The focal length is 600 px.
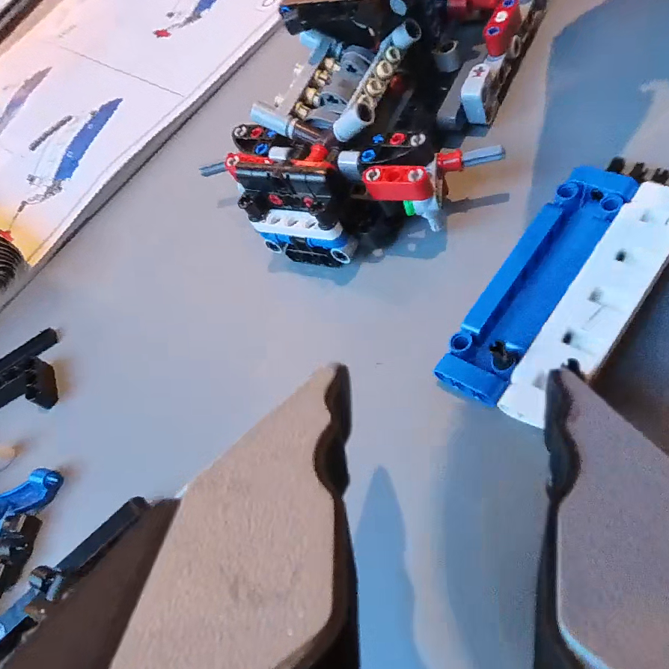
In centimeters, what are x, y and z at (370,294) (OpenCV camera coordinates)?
(1.5, -1.2, 22.4)

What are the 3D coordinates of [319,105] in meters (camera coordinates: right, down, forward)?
(-0.001, -0.080, 0.242)

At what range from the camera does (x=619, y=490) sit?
0.084 metres

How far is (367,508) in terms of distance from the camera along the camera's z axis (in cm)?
17.7

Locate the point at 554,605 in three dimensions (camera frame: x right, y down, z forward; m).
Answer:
(0.028, 0.034, 0.067)

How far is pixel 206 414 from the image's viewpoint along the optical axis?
0.744 ft

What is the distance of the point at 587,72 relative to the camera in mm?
237

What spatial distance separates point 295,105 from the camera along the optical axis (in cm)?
24.2

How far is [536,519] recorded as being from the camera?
0.152m

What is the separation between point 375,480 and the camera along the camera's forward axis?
0.594 ft

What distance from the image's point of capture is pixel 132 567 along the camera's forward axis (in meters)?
0.083

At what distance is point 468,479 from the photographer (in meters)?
0.167
